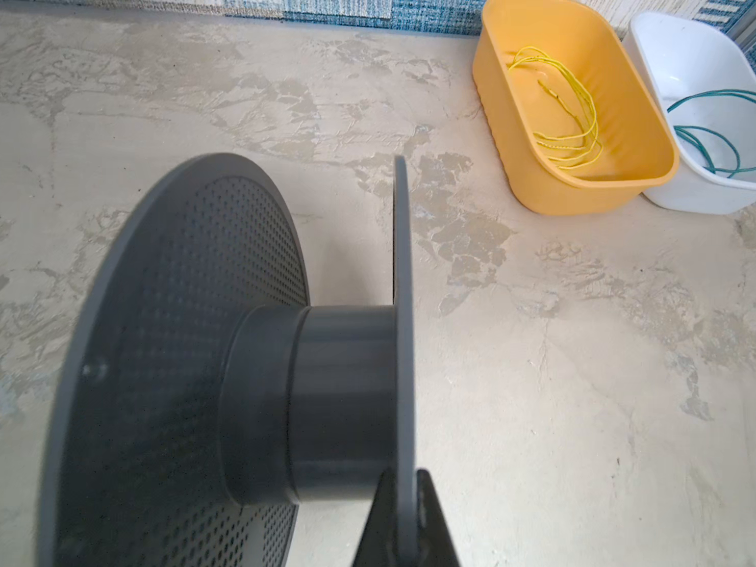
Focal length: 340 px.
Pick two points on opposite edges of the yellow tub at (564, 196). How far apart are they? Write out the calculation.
Physical size ≈ 17.1 cm
Opposite edges: (488, 126), (638, 73)
Size in the image = √((638 - 488)² + (126 - 73)²) = 159 px
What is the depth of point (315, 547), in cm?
22.5
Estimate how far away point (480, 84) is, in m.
0.390
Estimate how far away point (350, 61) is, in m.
0.389
